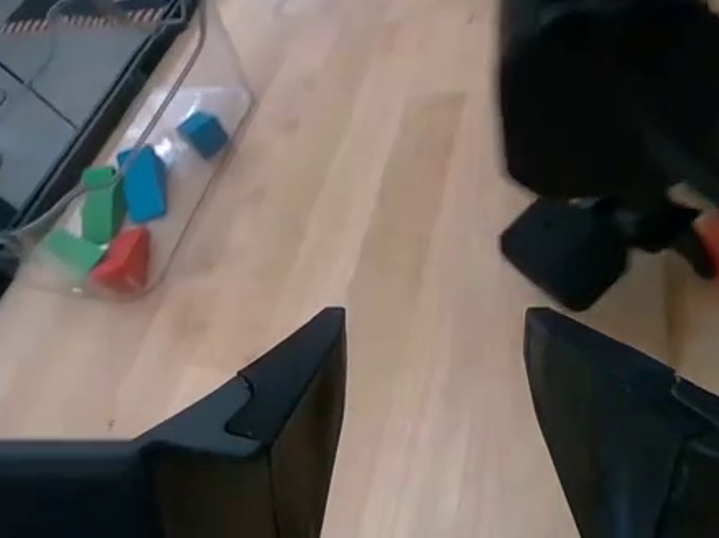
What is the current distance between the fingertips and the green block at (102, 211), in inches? 16.2
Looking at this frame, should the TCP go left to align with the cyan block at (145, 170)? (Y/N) Y
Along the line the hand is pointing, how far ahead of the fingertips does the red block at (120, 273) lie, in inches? 10.0
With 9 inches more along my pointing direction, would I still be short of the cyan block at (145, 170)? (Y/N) Y
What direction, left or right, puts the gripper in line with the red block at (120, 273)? left
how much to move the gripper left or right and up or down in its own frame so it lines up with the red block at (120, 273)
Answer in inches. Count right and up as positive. -7.8, -3.6
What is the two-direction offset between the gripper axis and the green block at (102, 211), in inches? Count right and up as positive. -9.5, -2.6
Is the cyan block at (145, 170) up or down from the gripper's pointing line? down
